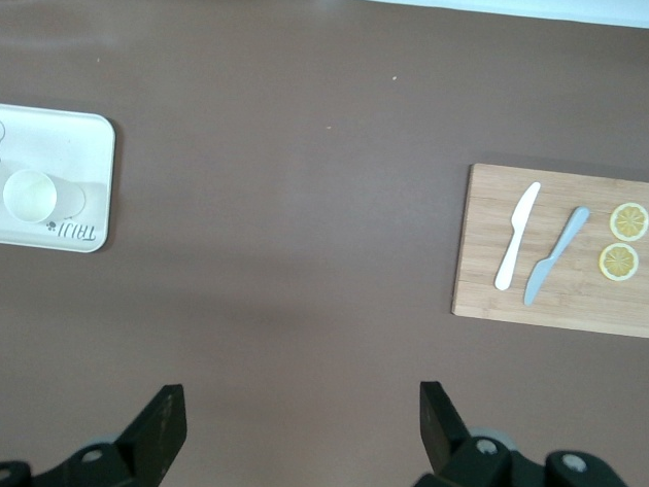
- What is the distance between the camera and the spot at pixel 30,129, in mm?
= 640
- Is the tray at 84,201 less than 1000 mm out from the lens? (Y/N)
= Y
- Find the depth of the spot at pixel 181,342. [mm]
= 653
